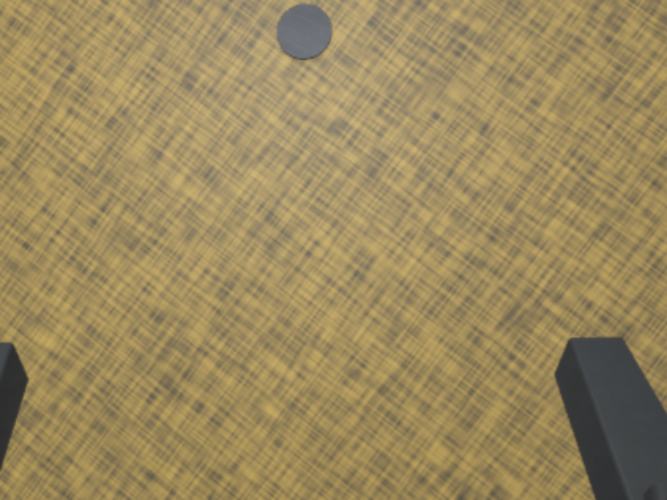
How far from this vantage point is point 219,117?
0.34 metres

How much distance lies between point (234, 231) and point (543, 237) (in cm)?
14.0

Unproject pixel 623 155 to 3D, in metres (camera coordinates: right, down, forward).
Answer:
(0.129, -0.042, 0.332)

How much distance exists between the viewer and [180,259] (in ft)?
1.10

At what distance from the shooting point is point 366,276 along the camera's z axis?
1.093 ft

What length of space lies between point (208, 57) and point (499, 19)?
0.442ft

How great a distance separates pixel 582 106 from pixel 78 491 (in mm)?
292

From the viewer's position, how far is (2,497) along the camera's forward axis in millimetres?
334

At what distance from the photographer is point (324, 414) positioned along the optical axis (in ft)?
1.09

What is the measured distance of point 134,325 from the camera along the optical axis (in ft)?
1.10

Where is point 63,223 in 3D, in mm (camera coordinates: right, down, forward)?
(-129, -13, 339)

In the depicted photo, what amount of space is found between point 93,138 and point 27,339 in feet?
0.33

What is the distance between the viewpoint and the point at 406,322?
0.33m

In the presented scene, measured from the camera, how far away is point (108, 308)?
33.6cm

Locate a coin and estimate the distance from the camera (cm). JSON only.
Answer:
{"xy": [303, 32], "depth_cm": 33.7}
